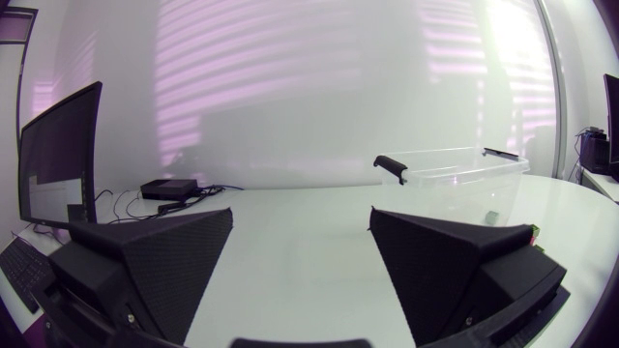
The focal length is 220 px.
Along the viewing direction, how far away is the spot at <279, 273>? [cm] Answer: 34.3 cm
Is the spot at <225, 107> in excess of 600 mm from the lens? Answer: yes
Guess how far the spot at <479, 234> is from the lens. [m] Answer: 0.045 m
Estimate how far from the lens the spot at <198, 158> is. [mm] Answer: 847 mm
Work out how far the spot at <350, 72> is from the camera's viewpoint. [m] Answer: 0.731 m
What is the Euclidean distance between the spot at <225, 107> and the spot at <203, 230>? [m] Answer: 0.797 m
